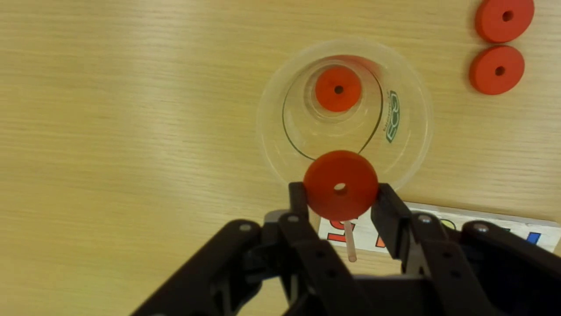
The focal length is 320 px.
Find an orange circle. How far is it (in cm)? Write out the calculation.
Position in the image: (340, 169)
Edges: (333, 151), (349, 219)
Size in pixels = sqrt((349 - 333)^2 + (219 - 151)^2) = 70 px
Real size ≈ 3.7 cm
Distance = focal length * real size / size in pixels = 320 * 3.7 / 70 = 16.9 cm
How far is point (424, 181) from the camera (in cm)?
29.7
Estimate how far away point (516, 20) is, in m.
0.233
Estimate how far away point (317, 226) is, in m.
0.321
